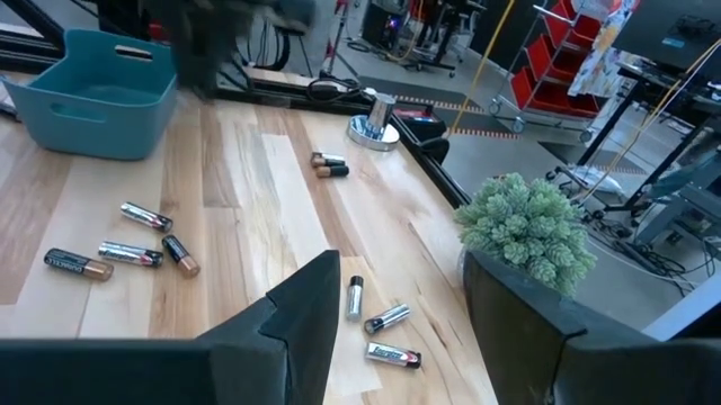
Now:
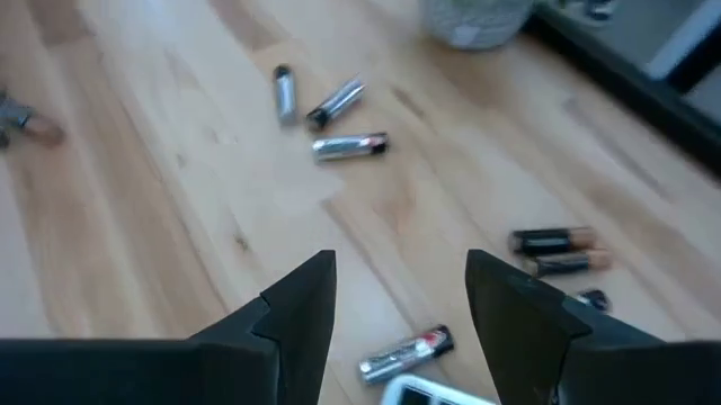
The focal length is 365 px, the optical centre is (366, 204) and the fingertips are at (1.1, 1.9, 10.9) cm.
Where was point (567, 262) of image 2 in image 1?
out of view
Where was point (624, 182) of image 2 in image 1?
out of view
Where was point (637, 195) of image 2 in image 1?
out of view
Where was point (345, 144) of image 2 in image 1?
[390, 353]
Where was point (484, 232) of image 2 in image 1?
out of view
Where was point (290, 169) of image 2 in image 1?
[345, 357]
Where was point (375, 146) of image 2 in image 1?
[410, 362]
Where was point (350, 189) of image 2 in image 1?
[386, 390]
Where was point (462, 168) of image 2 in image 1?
[471, 402]
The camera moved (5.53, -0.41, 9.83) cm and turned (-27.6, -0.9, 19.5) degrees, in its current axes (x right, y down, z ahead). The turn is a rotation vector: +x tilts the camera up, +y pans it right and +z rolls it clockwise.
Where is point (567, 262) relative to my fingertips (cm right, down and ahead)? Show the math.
In image 1: out of view, so can't triangulate
Depth ≈ 20.4 cm
Right of the camera = (x - centre x) × depth / focal length = (567 - 366) × 20.4 / 365 = 11.2 cm
Down from the camera = (y - centre y) × depth / focal length = (262 - 204) × 20.4 / 365 = 3.2 cm
From the fingertips = (right, down, depth) - fingertips = (11.2, 3.2, 20.4) - (1.1, 1.9, 10.9) = (10.1, 1.3, 9.5) cm
Between the fingers? no
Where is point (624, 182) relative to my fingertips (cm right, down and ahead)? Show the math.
In image 1: out of view, so can't triangulate
Depth ≈ 24.9 cm
Right of the camera ≈ 17.8 cm
Down from the camera ≈ -1.5 cm
From the fingertips = (right, down, depth) - fingertips = (17.8, -1.5, 24.9) - (1.1, 1.9, 10.9) = (16.7, -3.4, 14.0) cm
Between the fingers? no
